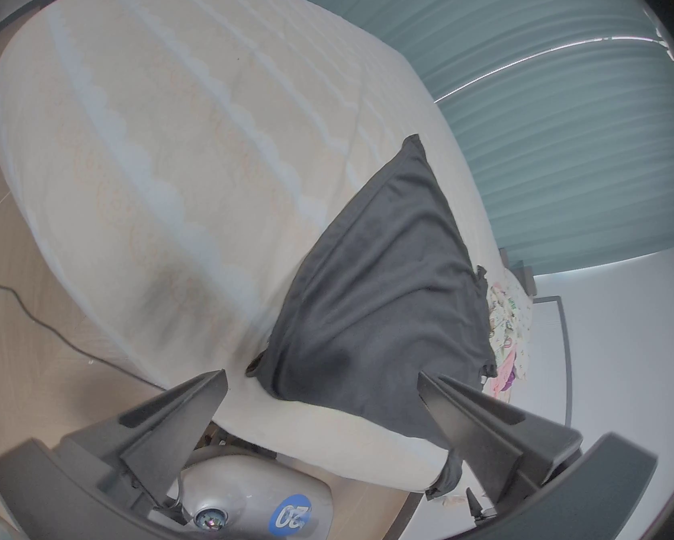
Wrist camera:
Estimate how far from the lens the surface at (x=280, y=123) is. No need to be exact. 14 cm
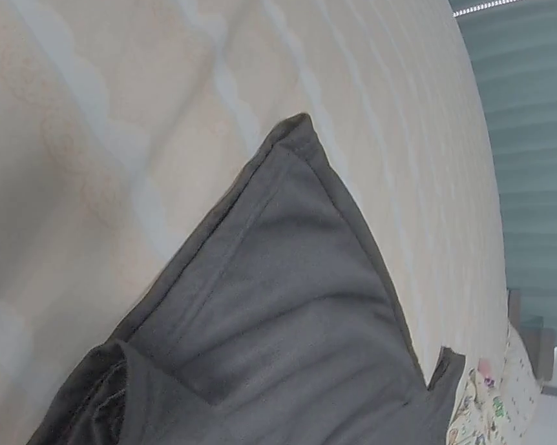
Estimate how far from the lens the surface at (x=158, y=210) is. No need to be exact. 14 cm
